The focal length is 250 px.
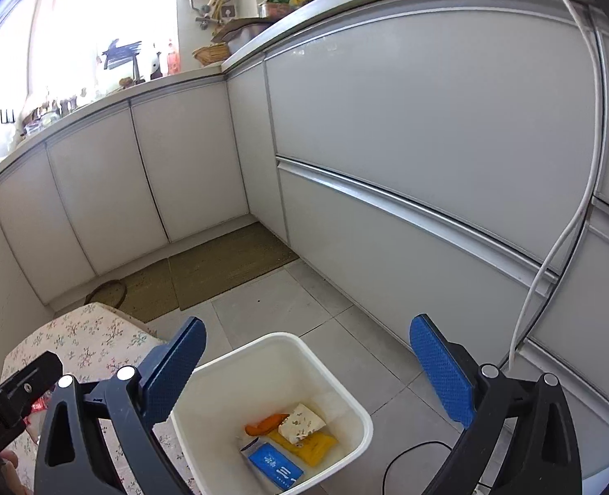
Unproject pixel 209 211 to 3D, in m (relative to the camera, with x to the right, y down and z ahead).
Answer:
(-0.420, -0.162, 1.064)

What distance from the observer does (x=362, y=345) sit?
62.6cm

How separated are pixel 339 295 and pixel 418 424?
467mm

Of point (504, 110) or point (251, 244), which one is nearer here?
point (504, 110)

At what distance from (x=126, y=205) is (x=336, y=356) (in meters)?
0.952

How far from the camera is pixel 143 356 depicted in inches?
13.39

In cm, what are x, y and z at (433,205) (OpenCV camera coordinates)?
(19.0, -6.3, 33.5)

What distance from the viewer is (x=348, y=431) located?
1.072ft

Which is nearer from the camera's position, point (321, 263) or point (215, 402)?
point (215, 402)

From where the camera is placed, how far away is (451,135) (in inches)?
10.40

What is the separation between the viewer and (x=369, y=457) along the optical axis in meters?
0.378

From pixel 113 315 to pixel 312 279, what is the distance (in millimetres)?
630

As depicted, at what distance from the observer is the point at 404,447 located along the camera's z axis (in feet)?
1.245

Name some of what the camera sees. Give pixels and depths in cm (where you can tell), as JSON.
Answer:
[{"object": "white bin", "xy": [272, 341], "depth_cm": 36.6}, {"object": "blue packet", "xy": [276, 470]}, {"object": "grey cabinets", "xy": [416, 121], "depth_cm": 30.2}, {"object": "yellow wrapper", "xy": [313, 445], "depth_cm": 38.8}]

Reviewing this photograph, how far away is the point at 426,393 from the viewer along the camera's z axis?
47.4 cm

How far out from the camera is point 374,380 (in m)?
0.534

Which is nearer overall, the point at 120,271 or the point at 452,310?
the point at 452,310

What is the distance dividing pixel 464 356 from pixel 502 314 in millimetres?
316
